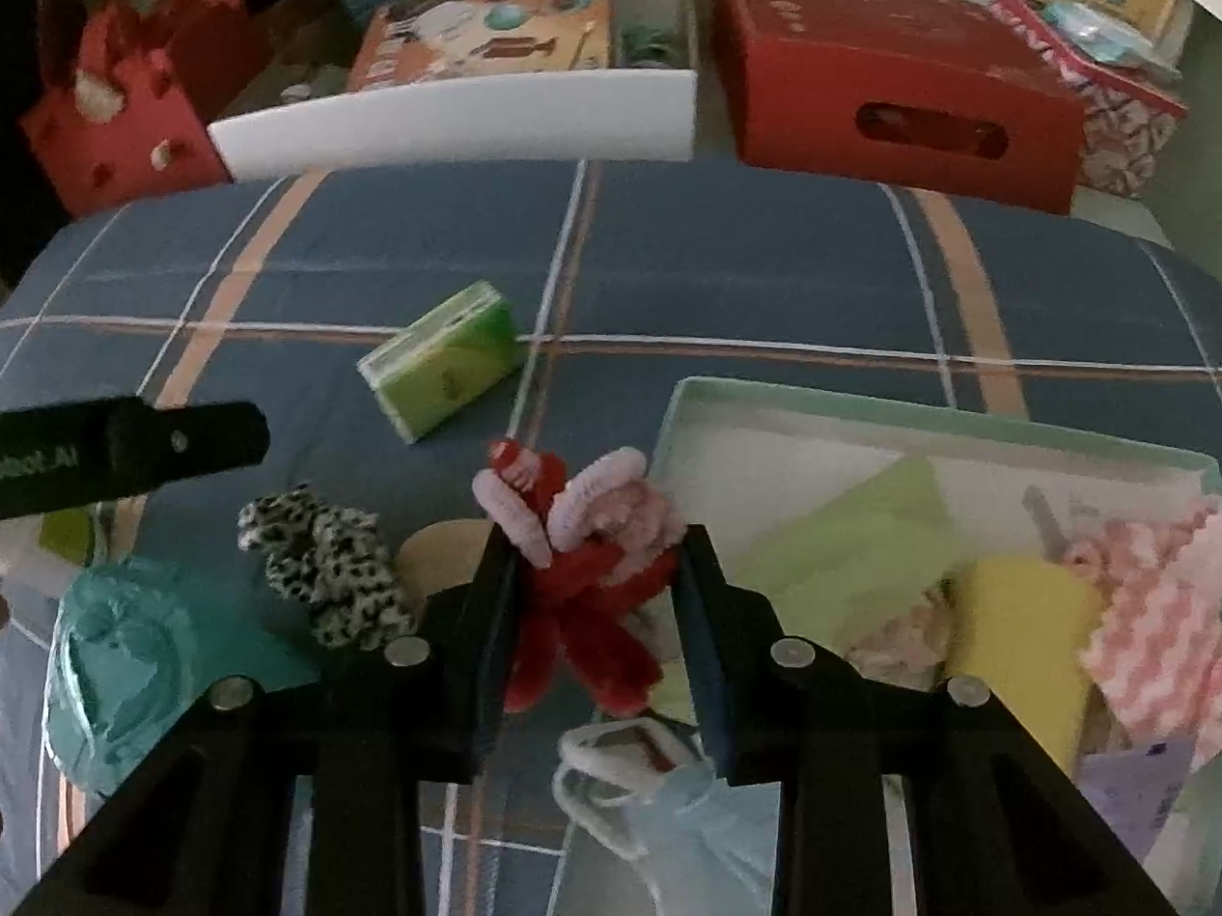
**Question:** farther from camera: the plaid cloth or the green tissue pack? Reply in plain English.
**Answer:** The plaid cloth is the more distant one.

**Question:** How long does the green tissue pack measure from end to end? Reply in plain English.
**Answer:** Around 6.6 cm long.

